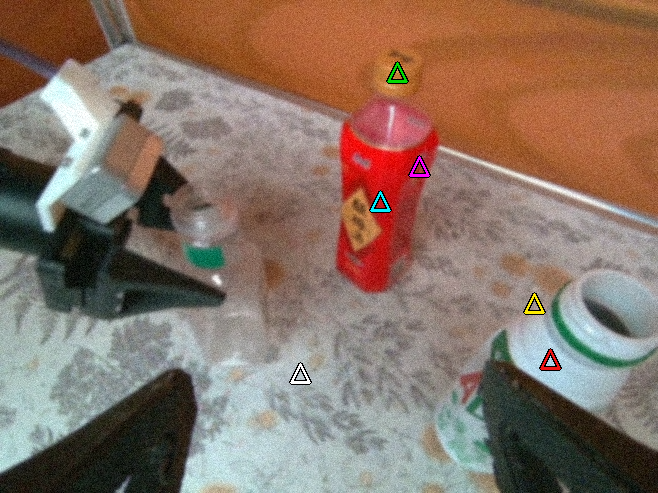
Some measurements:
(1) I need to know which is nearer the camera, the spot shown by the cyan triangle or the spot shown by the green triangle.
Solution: The spot shown by the green triangle
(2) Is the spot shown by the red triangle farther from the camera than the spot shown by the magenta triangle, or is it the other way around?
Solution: The spot shown by the magenta triangle
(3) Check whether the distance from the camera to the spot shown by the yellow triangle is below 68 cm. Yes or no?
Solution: Yes
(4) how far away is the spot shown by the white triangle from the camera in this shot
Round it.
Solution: Around 34 cm
